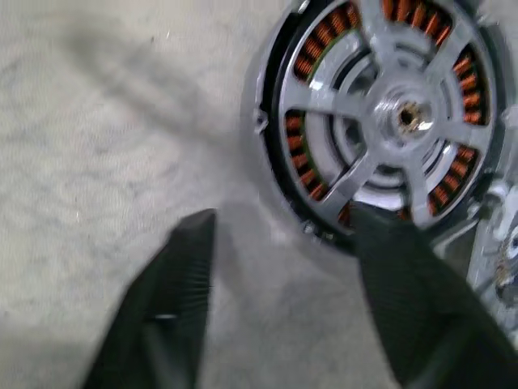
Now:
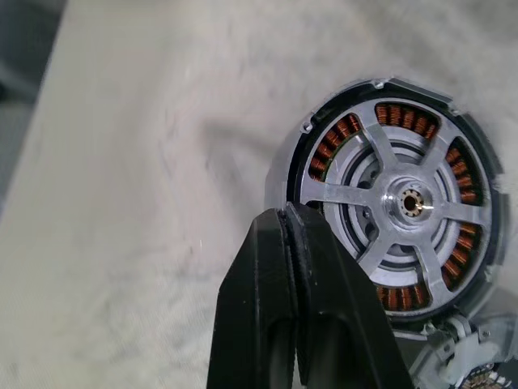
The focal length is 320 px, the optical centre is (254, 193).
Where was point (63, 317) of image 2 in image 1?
out of view
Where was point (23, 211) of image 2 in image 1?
out of view
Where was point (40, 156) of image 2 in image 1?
out of view
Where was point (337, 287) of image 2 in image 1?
on the gripper
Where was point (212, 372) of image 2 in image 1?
on the gripper
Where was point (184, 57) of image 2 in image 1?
out of view
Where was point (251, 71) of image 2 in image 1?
out of view
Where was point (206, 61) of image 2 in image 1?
out of view
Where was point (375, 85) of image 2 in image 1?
out of view
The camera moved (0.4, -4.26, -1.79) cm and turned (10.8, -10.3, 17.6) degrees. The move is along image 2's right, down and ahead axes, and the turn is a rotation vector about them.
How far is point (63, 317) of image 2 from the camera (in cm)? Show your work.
Same point in image 1: out of view, so can't triangulate
Estimated depth ≈ 14.3 cm
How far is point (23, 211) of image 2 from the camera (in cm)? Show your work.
Same point in image 1: out of view, so can't triangulate
Estimated depth ≈ 14.8 cm
